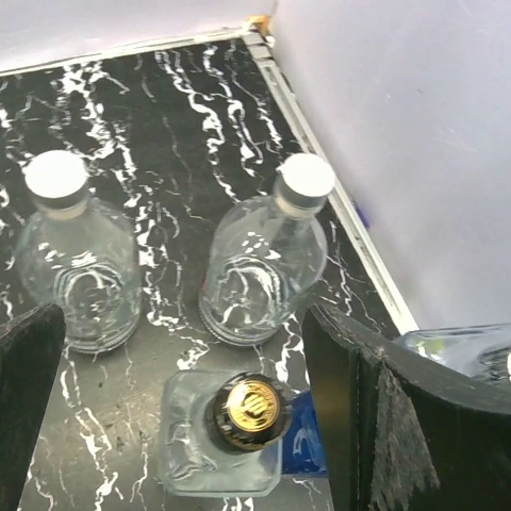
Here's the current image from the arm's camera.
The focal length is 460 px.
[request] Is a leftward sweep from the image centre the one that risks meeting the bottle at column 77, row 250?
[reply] Yes.
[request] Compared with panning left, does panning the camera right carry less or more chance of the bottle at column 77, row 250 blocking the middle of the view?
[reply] Less.
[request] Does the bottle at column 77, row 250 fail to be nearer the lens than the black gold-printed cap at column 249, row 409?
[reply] Yes.
